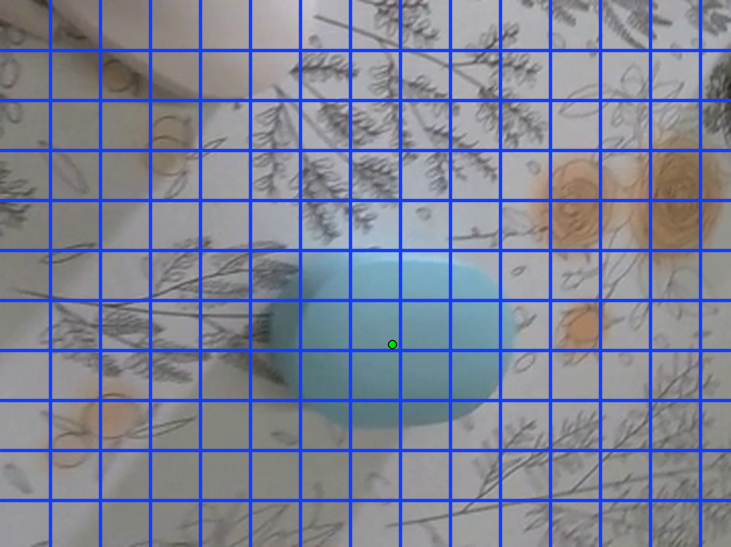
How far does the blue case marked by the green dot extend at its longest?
6.0cm.
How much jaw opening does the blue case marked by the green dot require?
4.1cm.
